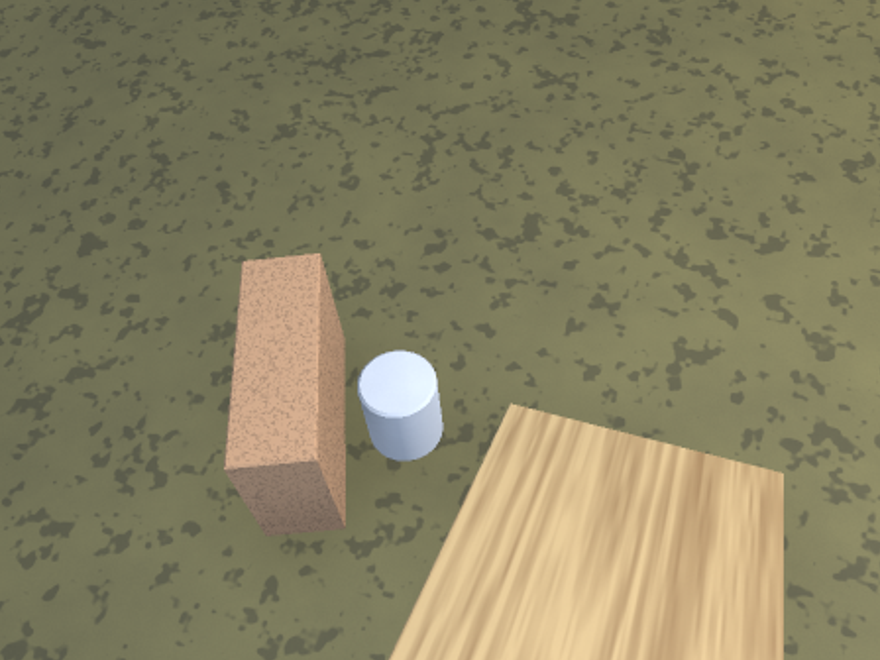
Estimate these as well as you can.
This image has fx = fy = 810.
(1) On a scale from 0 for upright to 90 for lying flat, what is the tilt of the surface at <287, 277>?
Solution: 90°
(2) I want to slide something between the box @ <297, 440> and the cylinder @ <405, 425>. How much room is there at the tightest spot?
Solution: 1.1 centimeters
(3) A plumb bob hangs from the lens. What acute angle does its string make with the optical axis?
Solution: 37°
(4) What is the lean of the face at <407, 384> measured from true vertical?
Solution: 90°
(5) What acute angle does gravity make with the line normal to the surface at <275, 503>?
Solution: 90°
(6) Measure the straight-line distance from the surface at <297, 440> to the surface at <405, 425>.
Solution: 4.9 centimeters
